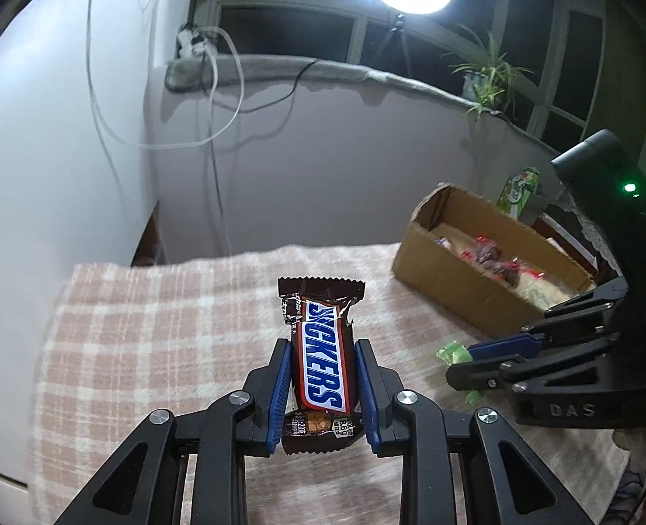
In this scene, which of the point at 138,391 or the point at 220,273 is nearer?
the point at 138,391

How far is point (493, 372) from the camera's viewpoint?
129mm

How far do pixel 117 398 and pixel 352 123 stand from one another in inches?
25.22

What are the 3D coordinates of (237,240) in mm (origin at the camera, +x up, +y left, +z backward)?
(61, 229, -692)

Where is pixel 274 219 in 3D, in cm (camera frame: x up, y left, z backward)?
(11.3, 12.6, -68.3)

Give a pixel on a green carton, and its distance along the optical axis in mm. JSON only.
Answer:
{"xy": [519, 190], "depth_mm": 752}

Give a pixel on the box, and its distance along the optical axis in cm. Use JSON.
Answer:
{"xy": [442, 271], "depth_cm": 21.1}

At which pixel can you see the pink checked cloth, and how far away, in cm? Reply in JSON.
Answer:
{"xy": [154, 337], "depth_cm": 16.5}

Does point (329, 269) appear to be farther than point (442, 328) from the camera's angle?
Yes

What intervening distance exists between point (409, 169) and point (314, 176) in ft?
0.869

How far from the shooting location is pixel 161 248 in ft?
2.053

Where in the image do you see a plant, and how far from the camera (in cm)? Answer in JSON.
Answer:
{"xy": [485, 87], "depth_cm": 48.8}

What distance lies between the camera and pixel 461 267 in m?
0.195

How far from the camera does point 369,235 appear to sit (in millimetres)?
803

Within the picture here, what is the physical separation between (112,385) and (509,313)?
0.311m

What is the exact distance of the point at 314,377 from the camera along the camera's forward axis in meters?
0.101

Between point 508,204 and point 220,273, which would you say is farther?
point 508,204

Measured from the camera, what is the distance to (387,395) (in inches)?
3.17

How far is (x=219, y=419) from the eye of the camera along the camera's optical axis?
64 millimetres

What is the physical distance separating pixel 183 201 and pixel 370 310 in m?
0.555

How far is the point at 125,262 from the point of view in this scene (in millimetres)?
361

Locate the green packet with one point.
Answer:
(453,352)
